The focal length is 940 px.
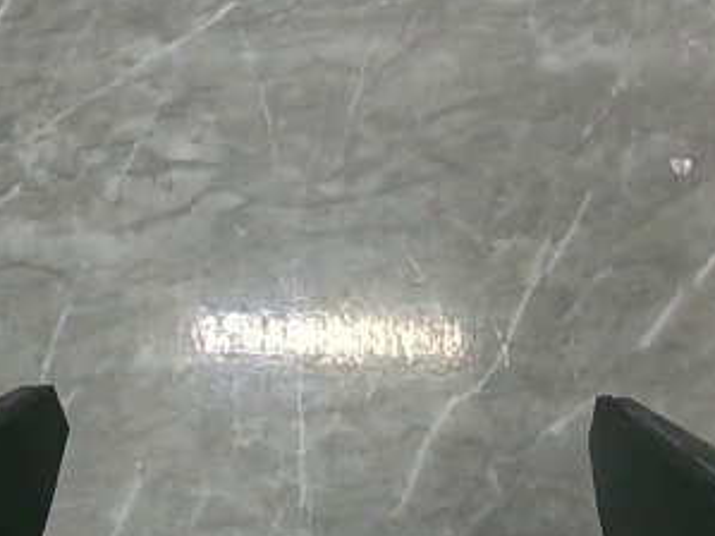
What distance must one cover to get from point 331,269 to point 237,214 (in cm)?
4.0

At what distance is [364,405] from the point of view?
0.33 meters

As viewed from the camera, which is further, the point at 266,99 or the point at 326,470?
the point at 266,99

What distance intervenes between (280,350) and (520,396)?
0.09 metres

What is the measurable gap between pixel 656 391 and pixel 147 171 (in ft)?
0.66

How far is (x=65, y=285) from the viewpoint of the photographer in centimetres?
34.8

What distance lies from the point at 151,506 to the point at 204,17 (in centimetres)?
18.3

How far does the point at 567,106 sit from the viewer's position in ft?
1.12

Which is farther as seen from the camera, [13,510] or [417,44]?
[417,44]

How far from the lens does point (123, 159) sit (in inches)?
13.92

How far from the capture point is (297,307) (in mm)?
340

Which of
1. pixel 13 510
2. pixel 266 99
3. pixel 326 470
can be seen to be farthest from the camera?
pixel 266 99

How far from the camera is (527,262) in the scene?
335mm

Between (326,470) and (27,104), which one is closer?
(326,470)

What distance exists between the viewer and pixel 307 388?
0.34m

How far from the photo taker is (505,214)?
0.34 m

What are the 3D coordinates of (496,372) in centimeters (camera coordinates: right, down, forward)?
(4.9, 3.7, 33.1)

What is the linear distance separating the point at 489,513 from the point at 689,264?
0.11m

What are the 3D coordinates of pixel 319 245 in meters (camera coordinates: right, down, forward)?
(-0.014, -0.008, 0.343)

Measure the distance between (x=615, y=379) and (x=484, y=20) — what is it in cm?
13.9

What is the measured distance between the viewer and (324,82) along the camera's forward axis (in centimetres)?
35.1

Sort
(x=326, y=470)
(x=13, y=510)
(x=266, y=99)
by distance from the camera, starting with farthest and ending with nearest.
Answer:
(x=266, y=99) → (x=326, y=470) → (x=13, y=510)

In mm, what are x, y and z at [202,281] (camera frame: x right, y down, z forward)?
(-57, 5, 344)
